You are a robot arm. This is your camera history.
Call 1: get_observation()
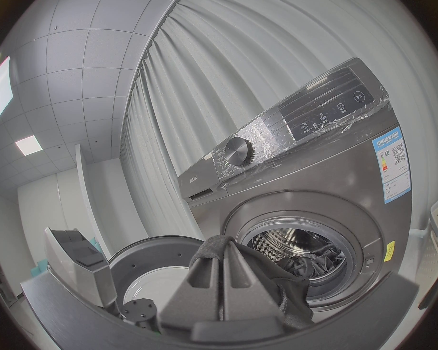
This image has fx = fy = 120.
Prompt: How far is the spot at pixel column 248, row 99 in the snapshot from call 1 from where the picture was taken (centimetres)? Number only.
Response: 66.9

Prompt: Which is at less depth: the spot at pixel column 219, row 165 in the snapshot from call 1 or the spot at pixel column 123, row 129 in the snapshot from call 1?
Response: spot at pixel column 219, row 165 in the snapshot from call 1

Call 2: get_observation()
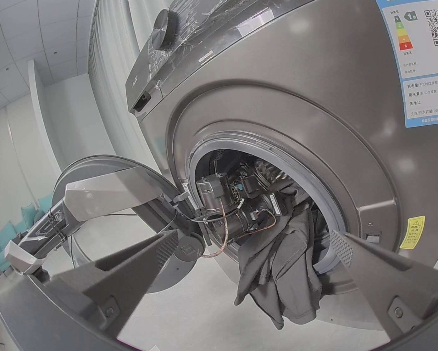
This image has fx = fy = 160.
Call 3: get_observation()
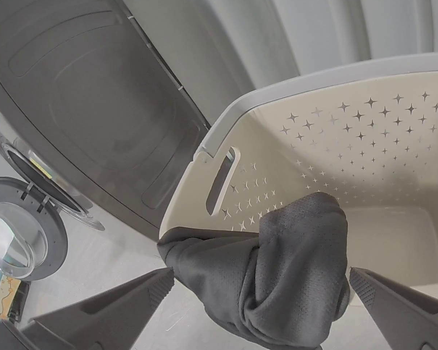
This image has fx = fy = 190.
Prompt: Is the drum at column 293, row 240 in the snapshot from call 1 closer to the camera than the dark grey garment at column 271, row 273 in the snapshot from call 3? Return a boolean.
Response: False

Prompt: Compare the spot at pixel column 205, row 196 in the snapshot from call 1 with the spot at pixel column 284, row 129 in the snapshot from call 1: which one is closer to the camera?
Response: spot at pixel column 284, row 129 in the snapshot from call 1

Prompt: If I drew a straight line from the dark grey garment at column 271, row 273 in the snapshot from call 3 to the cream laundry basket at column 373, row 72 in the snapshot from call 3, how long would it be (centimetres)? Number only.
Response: 26.5

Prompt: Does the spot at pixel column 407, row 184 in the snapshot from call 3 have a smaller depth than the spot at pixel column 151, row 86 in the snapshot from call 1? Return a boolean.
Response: True

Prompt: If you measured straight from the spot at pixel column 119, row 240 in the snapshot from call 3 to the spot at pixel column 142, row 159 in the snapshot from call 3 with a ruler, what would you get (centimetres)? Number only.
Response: 40.4

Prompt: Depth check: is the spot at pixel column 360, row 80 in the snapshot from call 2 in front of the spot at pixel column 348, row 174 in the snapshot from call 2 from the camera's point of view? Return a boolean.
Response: True

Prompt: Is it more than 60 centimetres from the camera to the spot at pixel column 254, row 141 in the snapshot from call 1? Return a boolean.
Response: False

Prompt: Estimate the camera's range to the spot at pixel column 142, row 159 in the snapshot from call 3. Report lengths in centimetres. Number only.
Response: 41.9

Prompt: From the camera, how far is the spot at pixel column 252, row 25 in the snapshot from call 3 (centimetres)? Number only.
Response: 37.7

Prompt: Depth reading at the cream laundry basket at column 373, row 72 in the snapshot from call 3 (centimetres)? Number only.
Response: 17.2

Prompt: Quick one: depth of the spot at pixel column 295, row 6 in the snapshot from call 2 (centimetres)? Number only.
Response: 7.5

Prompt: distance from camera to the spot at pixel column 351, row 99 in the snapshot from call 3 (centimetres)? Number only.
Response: 20.9

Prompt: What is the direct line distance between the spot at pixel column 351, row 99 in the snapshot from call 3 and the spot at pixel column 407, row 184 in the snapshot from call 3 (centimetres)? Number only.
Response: 22.4

